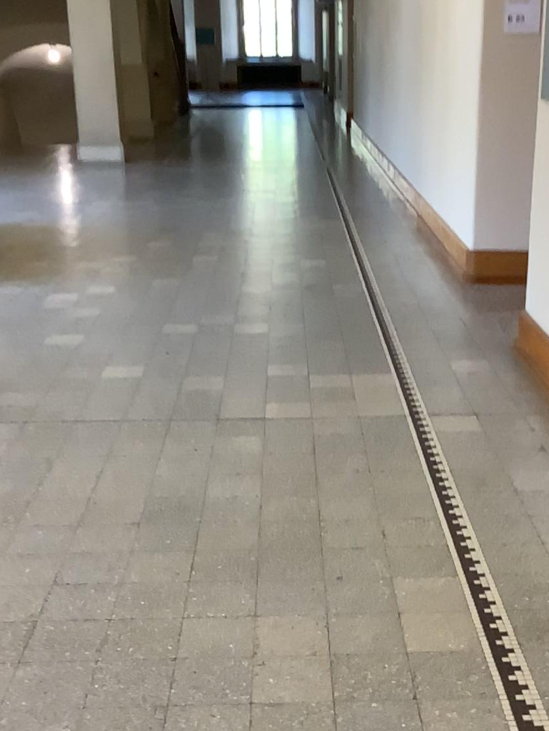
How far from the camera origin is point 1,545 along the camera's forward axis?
10.9 feet

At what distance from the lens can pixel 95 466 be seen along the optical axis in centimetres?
392

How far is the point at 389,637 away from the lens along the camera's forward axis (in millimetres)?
2763

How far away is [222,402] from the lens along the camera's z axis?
455 cm

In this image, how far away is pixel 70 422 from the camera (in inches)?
172

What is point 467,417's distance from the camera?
433cm

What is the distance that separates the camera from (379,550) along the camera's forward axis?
3253mm

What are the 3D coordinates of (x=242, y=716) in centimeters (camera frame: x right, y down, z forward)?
(-8, 83, 245)

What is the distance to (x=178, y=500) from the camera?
11.9 feet

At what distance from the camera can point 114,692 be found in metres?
2.55
